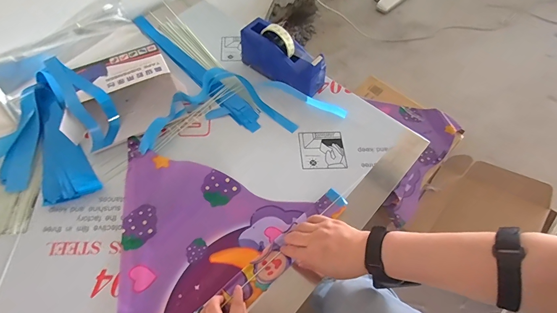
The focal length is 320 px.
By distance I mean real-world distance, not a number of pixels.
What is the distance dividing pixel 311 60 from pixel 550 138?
3.721 feet

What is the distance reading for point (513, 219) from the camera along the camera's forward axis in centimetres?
102.0

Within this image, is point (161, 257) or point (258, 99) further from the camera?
point (258, 99)

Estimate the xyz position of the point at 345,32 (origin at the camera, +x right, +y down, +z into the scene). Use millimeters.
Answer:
(292, -542, 1405)

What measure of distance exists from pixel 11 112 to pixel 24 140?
8.1 centimetres

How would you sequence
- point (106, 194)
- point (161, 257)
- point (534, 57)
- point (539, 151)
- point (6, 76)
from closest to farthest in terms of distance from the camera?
point (161, 257) → point (106, 194) → point (6, 76) → point (539, 151) → point (534, 57)

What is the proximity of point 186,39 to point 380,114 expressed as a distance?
520 mm

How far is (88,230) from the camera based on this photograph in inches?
22.66

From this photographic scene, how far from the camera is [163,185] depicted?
0.609m

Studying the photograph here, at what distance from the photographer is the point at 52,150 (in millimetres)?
636

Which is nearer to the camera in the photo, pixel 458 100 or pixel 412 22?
pixel 458 100

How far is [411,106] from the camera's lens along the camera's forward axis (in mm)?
1116

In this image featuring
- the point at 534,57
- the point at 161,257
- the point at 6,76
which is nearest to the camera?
the point at 161,257

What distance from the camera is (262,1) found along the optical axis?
1.222 m

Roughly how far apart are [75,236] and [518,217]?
121.1 centimetres

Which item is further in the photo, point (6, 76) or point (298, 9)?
point (298, 9)

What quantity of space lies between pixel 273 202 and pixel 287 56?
0.319 metres

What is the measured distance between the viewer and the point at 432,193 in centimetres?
109.6

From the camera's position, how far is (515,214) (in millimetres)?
1023

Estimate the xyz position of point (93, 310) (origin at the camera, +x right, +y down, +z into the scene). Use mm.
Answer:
(-295, 245, 509)

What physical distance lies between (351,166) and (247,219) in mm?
234

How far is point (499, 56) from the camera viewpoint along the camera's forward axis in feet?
4.647

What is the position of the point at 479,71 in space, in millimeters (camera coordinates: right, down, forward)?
(866, -367, 1381)
